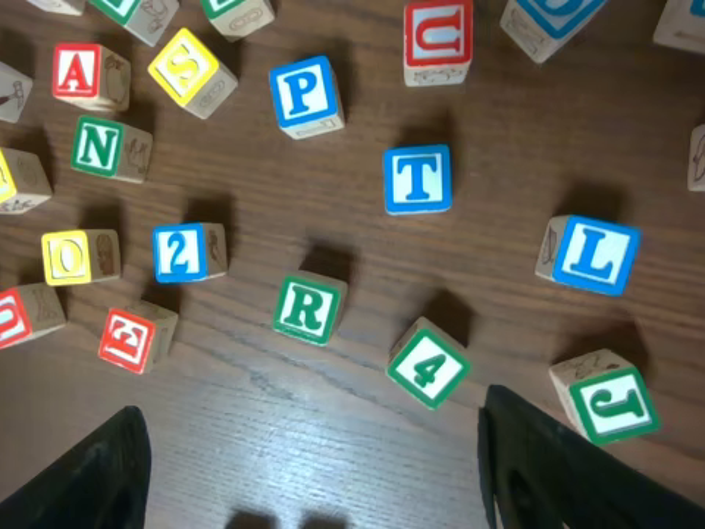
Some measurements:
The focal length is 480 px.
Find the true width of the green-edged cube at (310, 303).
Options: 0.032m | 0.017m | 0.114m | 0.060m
0.032m
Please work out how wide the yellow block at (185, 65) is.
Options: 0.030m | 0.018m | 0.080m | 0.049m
0.030m
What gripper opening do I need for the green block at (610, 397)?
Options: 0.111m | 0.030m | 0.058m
0.030m
